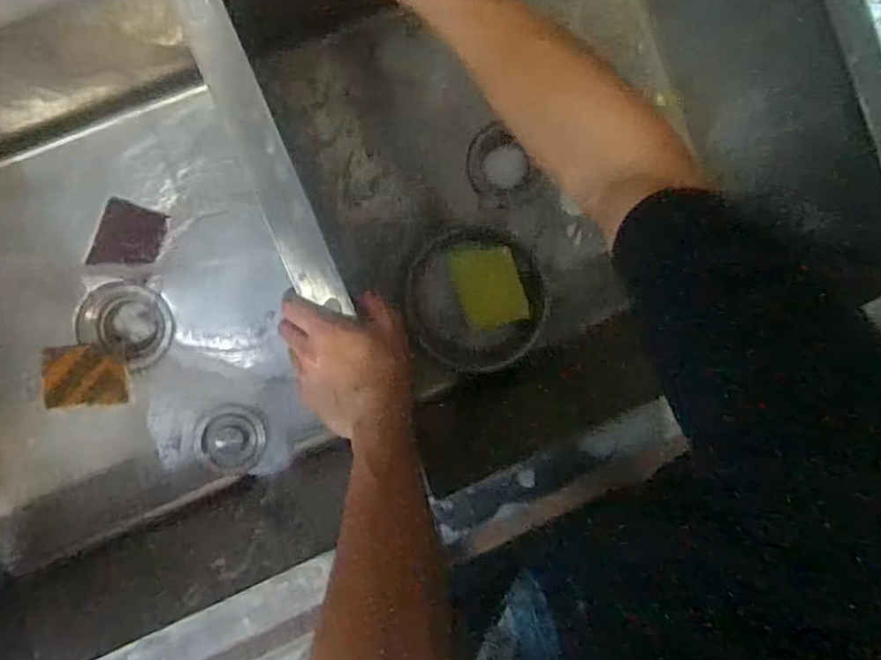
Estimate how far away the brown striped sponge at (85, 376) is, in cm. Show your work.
Opposite edges: (41, 375), (127, 375)
Physical size ≈ 11.0 cm
Size in pixels = 127 - 41 = 86 px
Focal length ≈ 650 px
Depth = focal length · physical size / size in pixels = 650 · 11.0 / 86 = 83.1 cm
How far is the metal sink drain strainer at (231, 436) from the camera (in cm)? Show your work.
Opposite edges: (196, 440), (267, 440)
Physical size ≈ 9.0 cm
Size in pixels = 267 - 196 = 71 px
Depth = focal length · physical size / size in pixels = 650 · 9.0 / 71 = 82.4 cm
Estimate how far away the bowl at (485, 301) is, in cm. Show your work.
Opposite edges: (475, 227), (475, 375)
Physical size ≈ 19.1 cm
Size in pixels = 375 - 227 = 148 px
Depth = focal length · physical size / size in pixels = 650 · 19.1 / 148 = 83.9 cm
